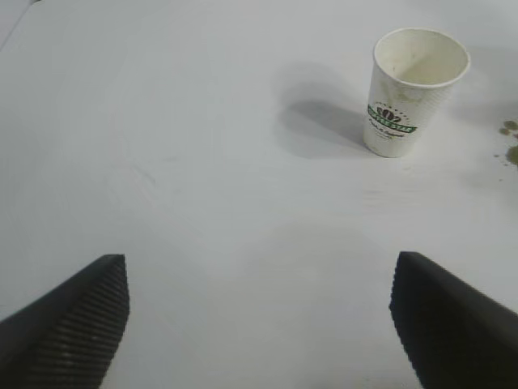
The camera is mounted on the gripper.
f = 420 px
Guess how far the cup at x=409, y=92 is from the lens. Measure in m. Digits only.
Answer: 0.371
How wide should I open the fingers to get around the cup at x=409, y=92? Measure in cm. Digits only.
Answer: 7.3
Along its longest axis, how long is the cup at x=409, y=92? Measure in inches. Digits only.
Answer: 5.0
